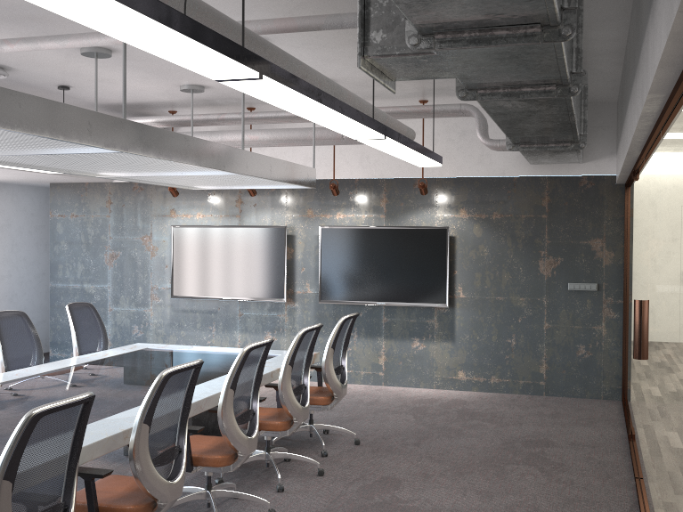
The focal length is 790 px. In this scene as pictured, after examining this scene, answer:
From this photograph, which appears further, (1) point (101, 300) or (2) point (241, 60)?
(1) point (101, 300)

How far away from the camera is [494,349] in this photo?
363 inches

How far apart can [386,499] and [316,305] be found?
4622 mm

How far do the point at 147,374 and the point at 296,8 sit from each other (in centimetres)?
293

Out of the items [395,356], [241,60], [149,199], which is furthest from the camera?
[149,199]

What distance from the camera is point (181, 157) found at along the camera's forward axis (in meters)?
5.29

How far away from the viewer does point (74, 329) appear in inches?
291

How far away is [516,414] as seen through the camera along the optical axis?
319 inches

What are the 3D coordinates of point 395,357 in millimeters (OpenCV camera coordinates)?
(663, 1236, 9601)

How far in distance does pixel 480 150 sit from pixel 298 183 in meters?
2.82

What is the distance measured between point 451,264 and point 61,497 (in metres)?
6.56

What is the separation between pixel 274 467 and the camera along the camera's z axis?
5747 millimetres

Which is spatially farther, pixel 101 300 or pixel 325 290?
pixel 101 300

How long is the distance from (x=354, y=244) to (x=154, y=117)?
2758mm

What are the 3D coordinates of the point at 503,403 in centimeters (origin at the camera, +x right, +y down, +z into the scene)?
(178, 162, 863)

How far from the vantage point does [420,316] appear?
374 inches

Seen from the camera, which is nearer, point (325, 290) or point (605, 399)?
point (605, 399)

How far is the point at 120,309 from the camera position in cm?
1077

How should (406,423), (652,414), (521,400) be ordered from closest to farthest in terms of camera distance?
(652,414)
(406,423)
(521,400)

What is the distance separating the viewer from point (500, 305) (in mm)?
9202

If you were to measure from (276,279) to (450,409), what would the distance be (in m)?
2.85

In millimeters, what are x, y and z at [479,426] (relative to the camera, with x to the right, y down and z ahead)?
(1327, 1643, 7554)

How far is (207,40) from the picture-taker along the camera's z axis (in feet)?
9.25
